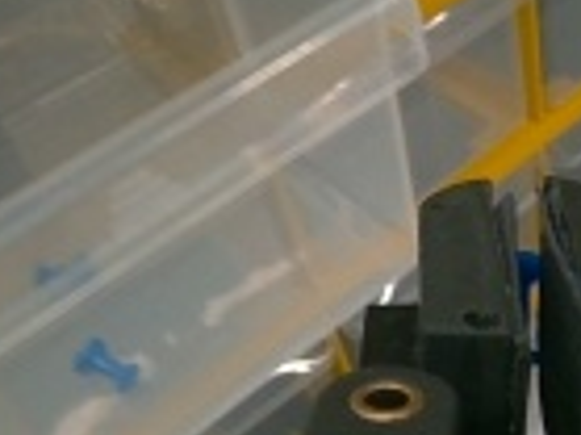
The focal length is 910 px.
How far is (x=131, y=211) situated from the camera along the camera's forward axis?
0.141 m

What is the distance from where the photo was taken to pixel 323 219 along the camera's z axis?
0.190m

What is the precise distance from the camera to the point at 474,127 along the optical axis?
0.351 meters

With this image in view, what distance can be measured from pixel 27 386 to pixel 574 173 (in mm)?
316

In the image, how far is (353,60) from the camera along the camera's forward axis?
0.152 m

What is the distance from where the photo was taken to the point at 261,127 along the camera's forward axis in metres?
0.148

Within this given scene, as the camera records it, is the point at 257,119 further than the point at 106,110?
No

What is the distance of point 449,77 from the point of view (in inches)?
12.96

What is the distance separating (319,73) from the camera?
0.150 m

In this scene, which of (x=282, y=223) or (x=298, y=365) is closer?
(x=282, y=223)

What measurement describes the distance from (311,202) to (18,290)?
6.6 cm

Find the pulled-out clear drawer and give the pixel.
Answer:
(35,207)

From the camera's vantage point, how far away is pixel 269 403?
344 mm

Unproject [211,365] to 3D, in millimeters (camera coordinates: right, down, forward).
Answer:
(-16, 31, 193)

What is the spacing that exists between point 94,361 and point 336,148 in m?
0.061

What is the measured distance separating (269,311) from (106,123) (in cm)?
6.1

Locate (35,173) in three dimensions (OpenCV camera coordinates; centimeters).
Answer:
(-5.6, -1.0, 21.4)

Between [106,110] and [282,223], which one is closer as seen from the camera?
[282,223]
